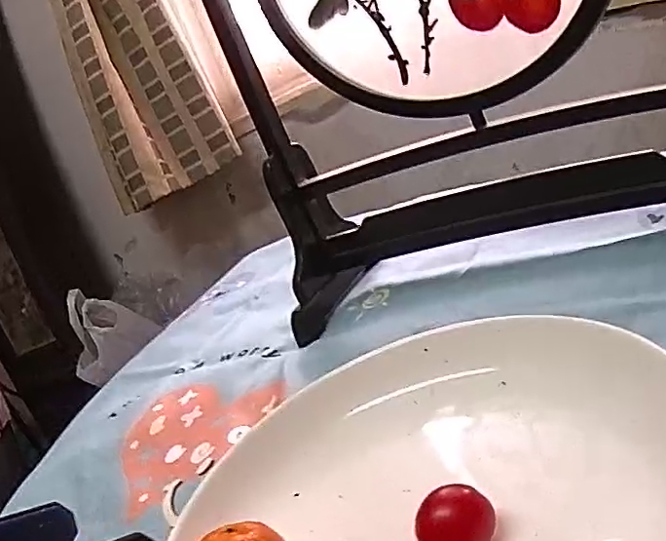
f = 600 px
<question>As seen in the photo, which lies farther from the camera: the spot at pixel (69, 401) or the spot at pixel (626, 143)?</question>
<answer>spot at pixel (69, 401)</answer>
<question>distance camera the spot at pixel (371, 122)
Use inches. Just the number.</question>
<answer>45.5</answer>
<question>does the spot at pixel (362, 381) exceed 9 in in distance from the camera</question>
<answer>Yes.</answer>
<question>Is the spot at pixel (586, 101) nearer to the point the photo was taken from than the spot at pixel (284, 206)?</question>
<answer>Yes.</answer>
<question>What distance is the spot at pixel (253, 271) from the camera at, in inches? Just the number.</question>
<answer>28.9</answer>
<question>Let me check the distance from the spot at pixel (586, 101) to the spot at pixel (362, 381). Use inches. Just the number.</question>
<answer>9.7</answer>
